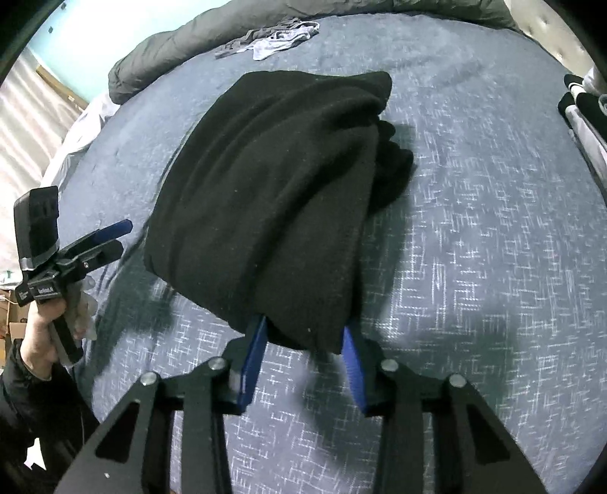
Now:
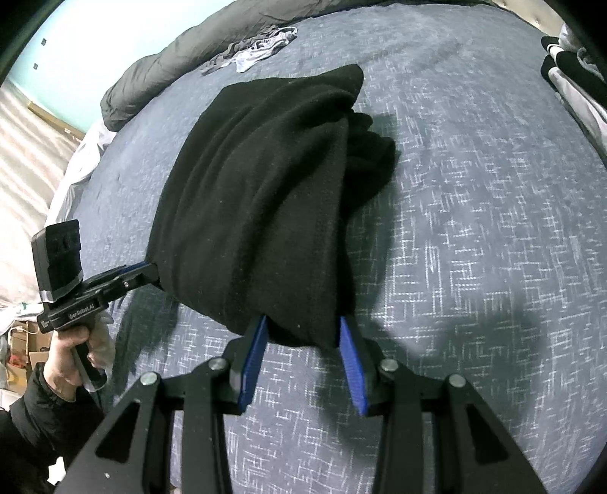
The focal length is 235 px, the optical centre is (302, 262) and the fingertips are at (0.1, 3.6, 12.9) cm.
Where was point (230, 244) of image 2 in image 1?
[243, 236]
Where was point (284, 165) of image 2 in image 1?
[316, 163]
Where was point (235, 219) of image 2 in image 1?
[249, 211]
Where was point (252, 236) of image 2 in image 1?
[272, 232]
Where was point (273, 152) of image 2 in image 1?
[303, 148]
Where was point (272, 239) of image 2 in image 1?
[292, 238]
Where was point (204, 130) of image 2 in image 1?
[218, 115]
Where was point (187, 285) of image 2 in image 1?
[186, 274]
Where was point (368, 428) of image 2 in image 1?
[364, 433]
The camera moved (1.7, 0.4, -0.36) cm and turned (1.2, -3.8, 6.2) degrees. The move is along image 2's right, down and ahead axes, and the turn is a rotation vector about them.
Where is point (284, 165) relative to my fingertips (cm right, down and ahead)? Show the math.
Match in image 1: (316, 163)
Lens distortion: small
With the camera's turn undone = (316, 163) rotated by (-1.2, 3.8, -6.2) degrees = (321, 167)
Parallax in x = 321 - 284 = 37 px
Pixels from centre = 321 - 302 = 19 px
Depth = (focal length * move right - pixels from centre * move ahead) / parallax = (235 * 1.7 - 19 * (-0.36)) / 37 = (399.5 - (-6.84)) / 37 = 406.34 / 37 = 11.0 cm
Right of the camera ~ -0.9 cm
Down from the camera ~ -4.9 cm
From the fingertips = (right, down, depth) - fingertips = (-0.9, -4.9, 11.0) - (0.1, 3.6, 12.9) = (-1.0, -8.5, -1.9) cm
If I closed now, would that point be between the fingertips? no
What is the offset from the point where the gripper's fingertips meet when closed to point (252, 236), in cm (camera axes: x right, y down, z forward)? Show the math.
Match in image 1: (272, 232)
Lens distortion: small
With the camera's turn undone = (272, 232) rotated by (-1.2, 3.8, -6.2) degrees = (285, 240)
Parallax in x = 285 - 252 = 33 px
Pixels from centre = 285 - 302 = -17 px
Depth = (focal length * move right - pixels from centre * move ahead) / parallax = (235 * 1.7 - (-17) * (-0.36)) / 33 = (399.5 - 6.12) / 33 = 393.38 / 33 = 11.9 cm
Right of the camera = (x - centre x) * depth / focal length = (252 - 302) * 11.9 / 235 = -2.5 cm
Down from the camera = (y - centre y) * depth / focal length = (236 - 262) * 11.9 / 235 = -1.3 cm
From the fingertips = (right, down, depth) - fingertips = (-2.5, -1.3, 11.9) - (0.1, 3.6, 12.9) = (-2.6, -4.9, -1.0) cm
If I closed now, would that point be between the fingertips? no
